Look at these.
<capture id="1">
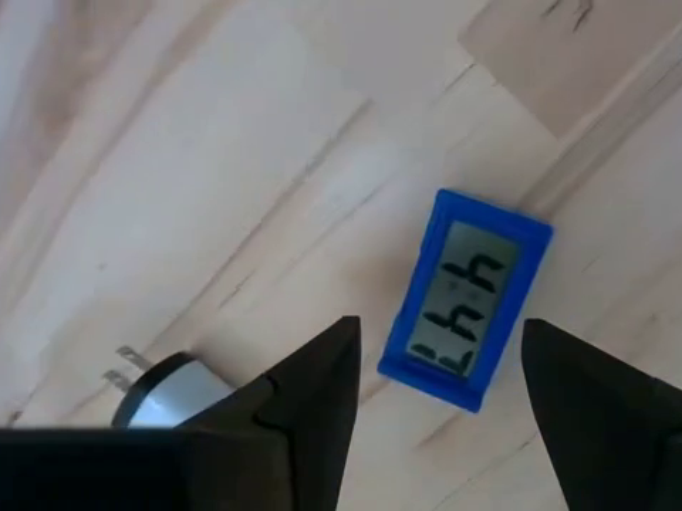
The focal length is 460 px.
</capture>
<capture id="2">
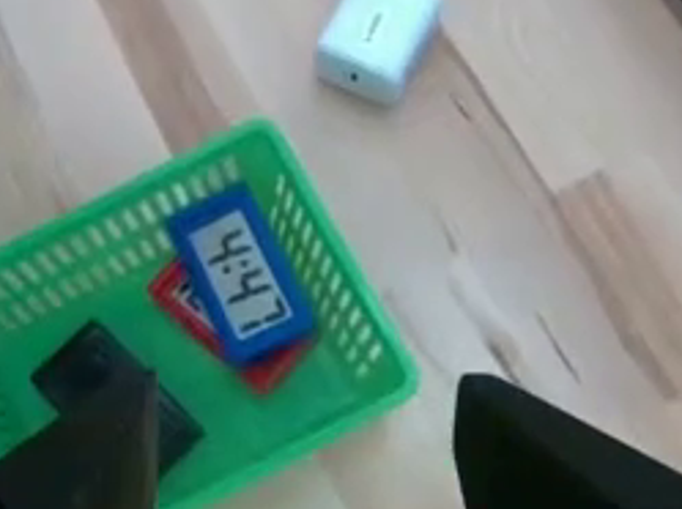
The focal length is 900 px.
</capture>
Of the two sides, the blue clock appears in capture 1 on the right.
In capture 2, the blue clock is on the left.
